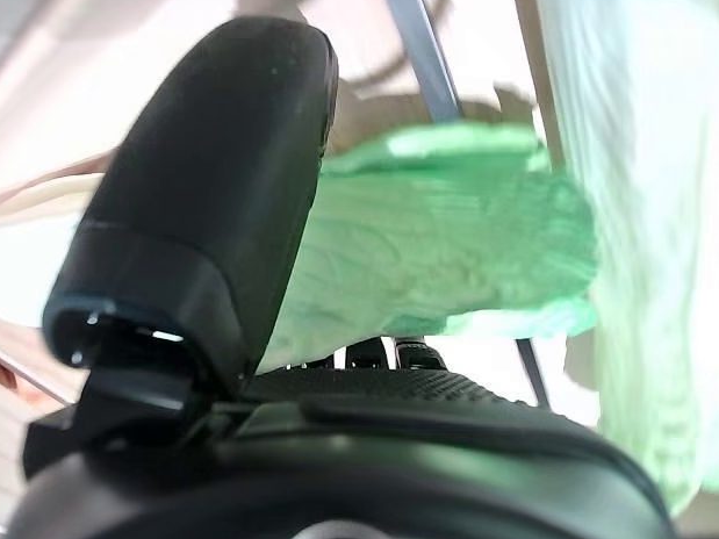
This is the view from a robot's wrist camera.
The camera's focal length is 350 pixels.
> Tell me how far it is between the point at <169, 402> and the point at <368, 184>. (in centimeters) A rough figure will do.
11
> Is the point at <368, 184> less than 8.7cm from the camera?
no
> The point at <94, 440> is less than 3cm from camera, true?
no
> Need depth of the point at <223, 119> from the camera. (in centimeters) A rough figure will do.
6
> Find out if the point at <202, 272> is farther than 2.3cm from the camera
yes
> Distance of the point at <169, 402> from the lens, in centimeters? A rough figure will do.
5
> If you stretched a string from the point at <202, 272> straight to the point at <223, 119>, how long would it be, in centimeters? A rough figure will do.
3
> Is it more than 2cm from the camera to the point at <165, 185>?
yes
